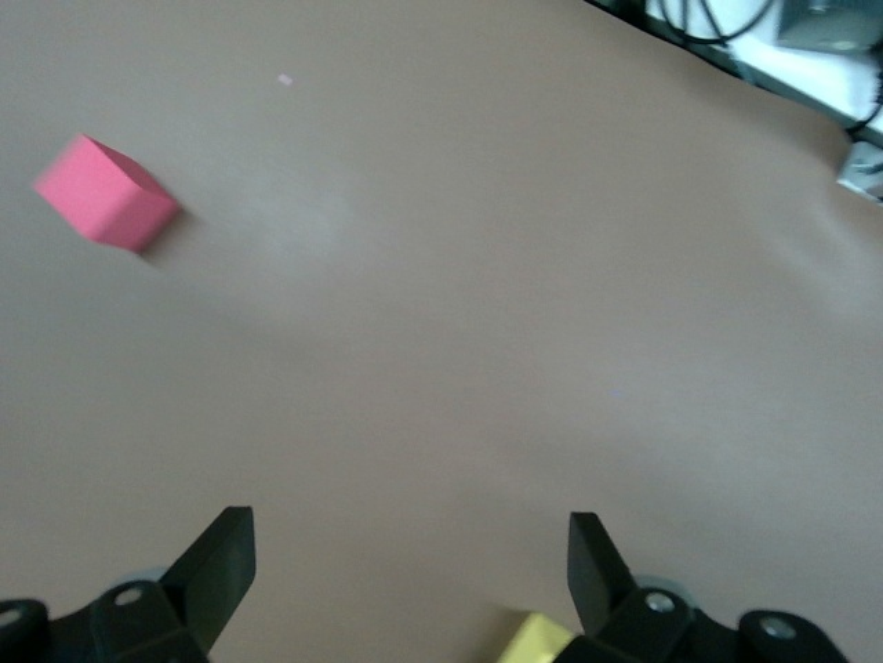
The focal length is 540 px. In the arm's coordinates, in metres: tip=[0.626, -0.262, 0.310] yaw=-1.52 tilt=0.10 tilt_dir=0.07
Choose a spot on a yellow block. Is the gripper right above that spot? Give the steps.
Yellow block: pixel (541, 638)
Going straight down, the gripper lands at: (436, 410)
Gap right in the picture ~ 0.088 m
Gap up in the picture ~ -0.196 m
Picture right, in the arm's axes = (cos(yaw), sin(yaw)) = (cos(-1.52), sin(-1.52)) = (0.051, -0.999)
Picture up, in the arm's axes = (-sin(yaw), cos(yaw)) = (0.999, 0.051)
Move = gap right * picture right + gap up * picture up = 0.088 * (0.051, -0.999) + (-0.196) * (0.999, 0.051) = (-0.191, -0.098) m
Target = tip + move = (0.626, -0.262) + (-0.191, -0.098) = (0.435, -0.360) m
Length of the move = sqrt((-0.191)**2 + (-0.098)**2) = 0.215 m
Lined up (within 0.02 m)? 0.215 >= 0.02, so no
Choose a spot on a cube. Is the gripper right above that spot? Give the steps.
Cube: pixel (112, 200)
Going straight down, the gripper lands at: (436, 410)
Gap right in the picture ~ -0.252 m
Gap up in the picture ~ 0.178 m
Picture right, in the arm's axes = (cos(yaw), sin(yaw)) = (cos(-1.52), sin(-1.52)) = (0.051, -0.999)
Picture up, in the arm's axes = (-sin(yaw), cos(yaw)) = (0.999, 0.051)
Move = gap right * picture right + gap up * picture up = -0.252 * (0.051, -0.999) + 0.178 * (0.999, 0.051) = (0.165, 0.261) m
Target = tip + move = (0.626, -0.262) + (0.165, 0.261) = (0.791, -0.001) m
Length of the move = sqrt(0.165**2 + 0.261**2) = 0.309 m
Lined up (within 0.02 m)? 0.309 >= 0.02, so no
